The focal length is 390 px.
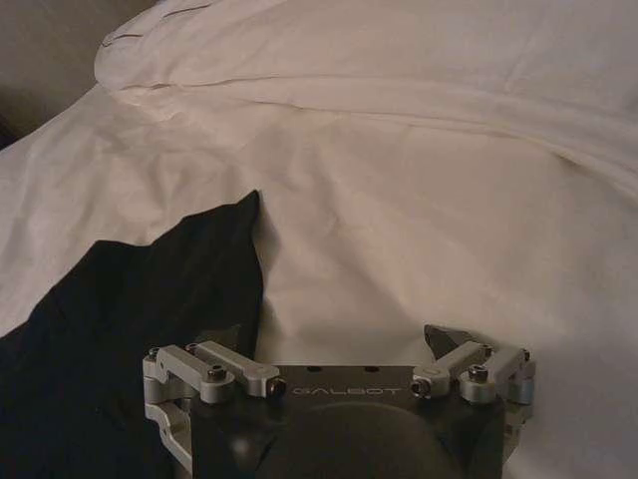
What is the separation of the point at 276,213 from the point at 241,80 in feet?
0.81

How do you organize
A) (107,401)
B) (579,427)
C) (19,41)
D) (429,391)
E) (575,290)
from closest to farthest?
(429,391) → (579,427) → (575,290) → (107,401) → (19,41)

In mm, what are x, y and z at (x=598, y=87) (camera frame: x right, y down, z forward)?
(154, -85, 210)

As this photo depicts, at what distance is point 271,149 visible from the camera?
383mm

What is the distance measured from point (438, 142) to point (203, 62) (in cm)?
40.6

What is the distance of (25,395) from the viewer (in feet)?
0.95

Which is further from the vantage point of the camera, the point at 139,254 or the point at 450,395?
the point at 139,254

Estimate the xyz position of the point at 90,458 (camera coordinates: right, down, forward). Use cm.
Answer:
(-13.5, 12.9, 23.3)

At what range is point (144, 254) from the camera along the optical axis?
350 mm

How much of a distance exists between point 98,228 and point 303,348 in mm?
358

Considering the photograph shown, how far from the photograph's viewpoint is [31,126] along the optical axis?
2750 millimetres

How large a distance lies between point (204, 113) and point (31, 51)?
9.713ft

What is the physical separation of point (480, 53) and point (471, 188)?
90 millimetres

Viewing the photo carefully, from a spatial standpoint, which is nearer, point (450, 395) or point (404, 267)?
point (450, 395)

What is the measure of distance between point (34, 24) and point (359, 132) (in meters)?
3.30

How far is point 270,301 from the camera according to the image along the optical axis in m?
0.26

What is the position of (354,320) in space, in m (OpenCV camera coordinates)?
(0.022, 0.044, 0.221)

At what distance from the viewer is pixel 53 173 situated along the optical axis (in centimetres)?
64.2

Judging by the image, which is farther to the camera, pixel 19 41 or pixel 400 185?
pixel 19 41

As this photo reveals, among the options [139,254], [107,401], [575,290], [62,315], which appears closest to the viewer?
[575,290]

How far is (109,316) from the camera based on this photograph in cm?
30.6

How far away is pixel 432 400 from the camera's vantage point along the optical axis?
0.12 meters

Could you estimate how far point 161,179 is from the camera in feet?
1.57
